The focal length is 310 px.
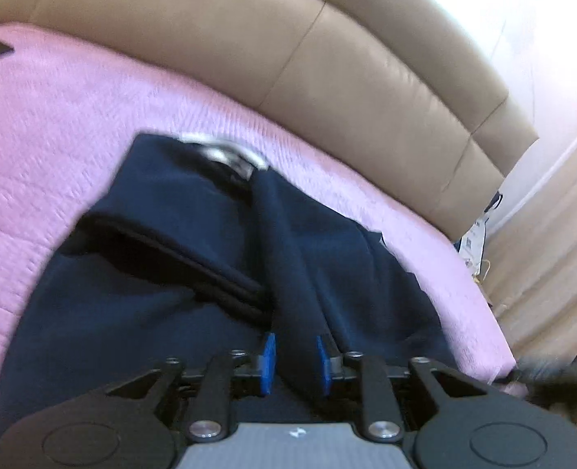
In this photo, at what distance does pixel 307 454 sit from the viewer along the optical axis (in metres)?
0.048

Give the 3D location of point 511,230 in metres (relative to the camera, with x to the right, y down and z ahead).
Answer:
(1.174, -0.050, 1.295)

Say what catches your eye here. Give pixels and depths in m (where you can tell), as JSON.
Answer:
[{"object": "pink quilted bedspread", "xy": [44, 148]}, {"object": "long band", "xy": [285, 269]}, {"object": "tan padded headboard", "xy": [305, 50], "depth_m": 0.617}]

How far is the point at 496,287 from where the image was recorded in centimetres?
126.3

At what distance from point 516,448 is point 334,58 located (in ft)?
2.517

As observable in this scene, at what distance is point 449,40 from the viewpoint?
2.135 feet

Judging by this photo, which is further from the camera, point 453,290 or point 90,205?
point 453,290

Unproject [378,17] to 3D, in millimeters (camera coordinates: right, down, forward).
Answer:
(224, -569, 613)

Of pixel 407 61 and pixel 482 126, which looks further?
pixel 482 126

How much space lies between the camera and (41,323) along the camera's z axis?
0.456ft

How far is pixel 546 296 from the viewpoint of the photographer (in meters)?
0.990

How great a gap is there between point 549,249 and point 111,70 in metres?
1.711

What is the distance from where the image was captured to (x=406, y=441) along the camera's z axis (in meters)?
0.050

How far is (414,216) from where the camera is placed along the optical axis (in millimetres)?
843

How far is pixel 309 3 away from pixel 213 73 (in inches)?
11.30

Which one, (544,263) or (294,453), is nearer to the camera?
(294,453)

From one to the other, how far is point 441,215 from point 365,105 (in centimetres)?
51.9

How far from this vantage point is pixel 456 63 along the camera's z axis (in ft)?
2.300
